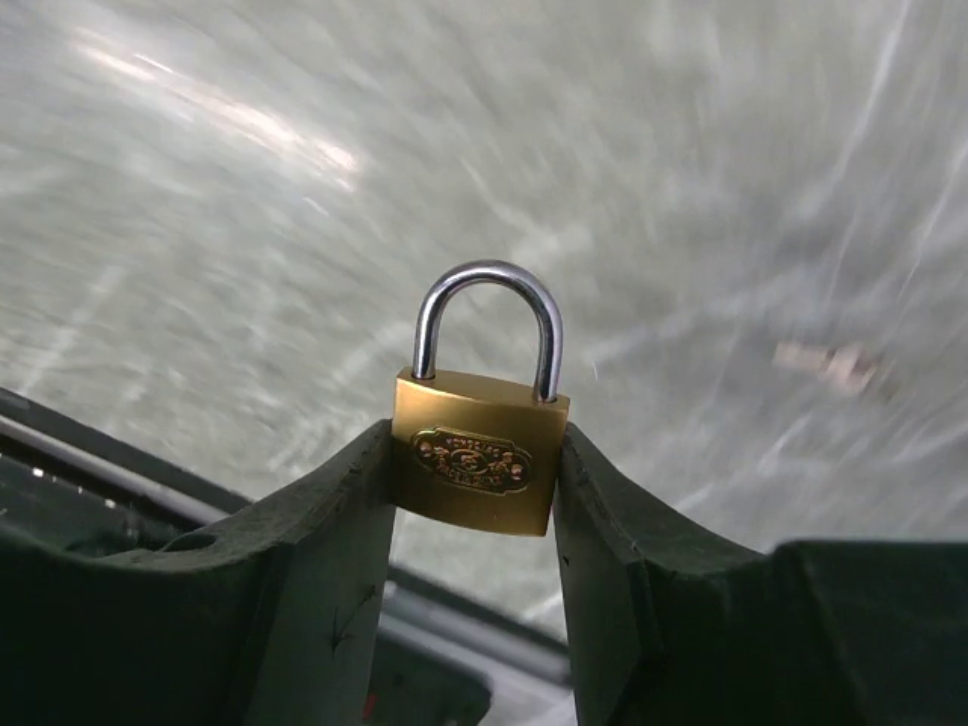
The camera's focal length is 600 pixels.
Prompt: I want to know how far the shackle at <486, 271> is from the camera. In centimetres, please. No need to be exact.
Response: The shackle at <486, 271> is at a depth of 12 centimetres.

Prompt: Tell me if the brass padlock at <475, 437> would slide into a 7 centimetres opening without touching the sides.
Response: yes

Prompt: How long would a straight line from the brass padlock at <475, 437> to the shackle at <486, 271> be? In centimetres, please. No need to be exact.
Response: The Euclidean distance from the brass padlock at <475, 437> to the shackle at <486, 271> measures 3 centimetres.

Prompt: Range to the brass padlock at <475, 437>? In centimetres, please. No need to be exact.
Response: The z-distance from the camera to the brass padlock at <475, 437> is 12 centimetres.

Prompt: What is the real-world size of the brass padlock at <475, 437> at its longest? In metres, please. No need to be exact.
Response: The longest measurement of the brass padlock at <475, 437> is around 0.06 metres.

